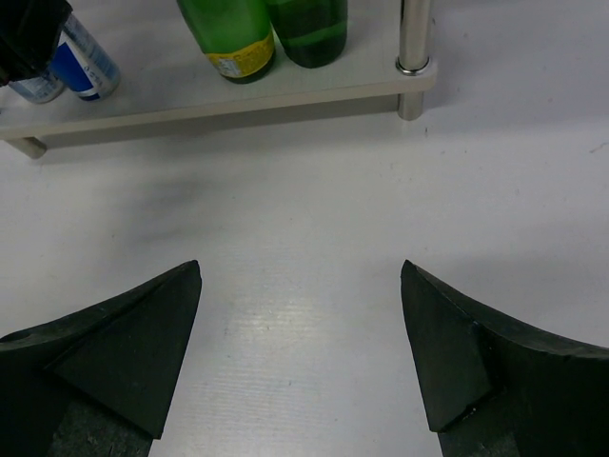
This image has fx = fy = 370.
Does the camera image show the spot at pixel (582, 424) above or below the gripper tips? below
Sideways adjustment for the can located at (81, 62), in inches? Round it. left 8
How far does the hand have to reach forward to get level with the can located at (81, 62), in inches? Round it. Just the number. 10
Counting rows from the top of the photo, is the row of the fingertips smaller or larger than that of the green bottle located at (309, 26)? larger
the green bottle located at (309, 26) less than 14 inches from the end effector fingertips yes
